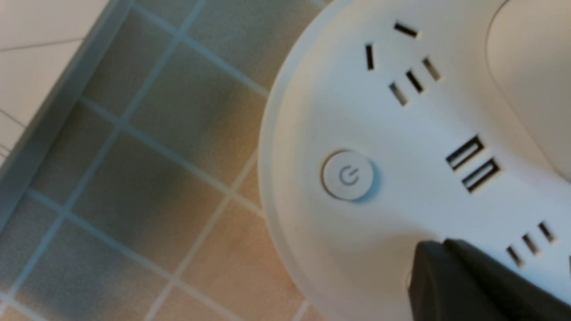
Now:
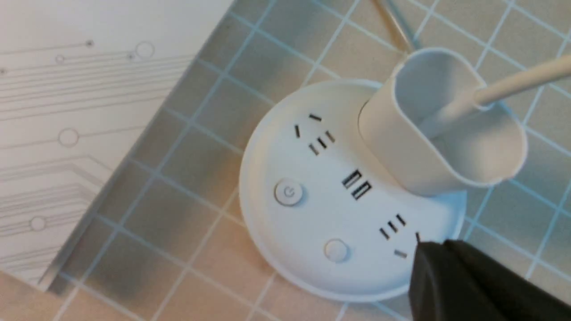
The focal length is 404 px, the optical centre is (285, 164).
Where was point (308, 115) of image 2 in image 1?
[393, 24]
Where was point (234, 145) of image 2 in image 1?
[254, 79]
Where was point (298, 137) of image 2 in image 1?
[370, 68]
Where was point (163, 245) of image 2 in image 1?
[135, 242]
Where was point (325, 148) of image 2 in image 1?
[421, 91]
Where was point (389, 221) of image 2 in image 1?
[525, 234]
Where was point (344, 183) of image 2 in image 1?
[450, 159]
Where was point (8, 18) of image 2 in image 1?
out of view
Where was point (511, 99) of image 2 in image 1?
out of view
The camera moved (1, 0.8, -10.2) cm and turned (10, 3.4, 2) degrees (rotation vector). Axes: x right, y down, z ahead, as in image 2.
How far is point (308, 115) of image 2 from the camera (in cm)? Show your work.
Match in image 1: (393, 24)
Lens distortion: small
Corrected for the turn = (393, 24) rotated by (-10, -3.4, -2) degrees = (360, 97)
Parallax in x = 360 - 308 = 52 px
Pixels from centre = 360 - 285 = 75 px
Depth = (focal length * move right - pixels from centre * move ahead) / parallax = (404 * 1 - 75 * (-10.2)) / 52 = (404 - (-765)) / 52 = 1169 / 52 = 22.5 cm
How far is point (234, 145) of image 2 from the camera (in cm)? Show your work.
Match in image 1: (254, 79)
Lens distortion: small
Corrected for the turn = (254, 79) rotated by (-10, -3.4, -2) degrees = (229, 152)
Parallax in y = 152 - 145 = 7 px, too small to triangulate
Estimated depth ≈ 25.4 cm
